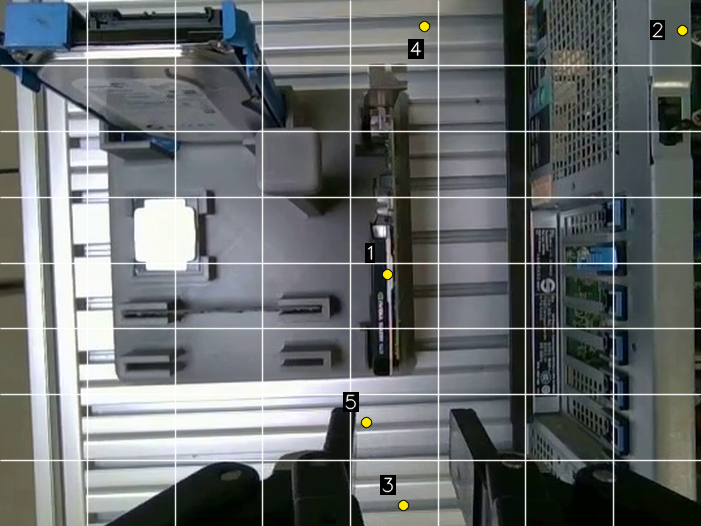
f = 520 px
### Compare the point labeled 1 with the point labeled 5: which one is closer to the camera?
The point labeled 1

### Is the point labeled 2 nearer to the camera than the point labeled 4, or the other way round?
The point labeled 2

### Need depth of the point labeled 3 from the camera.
38.2 cm

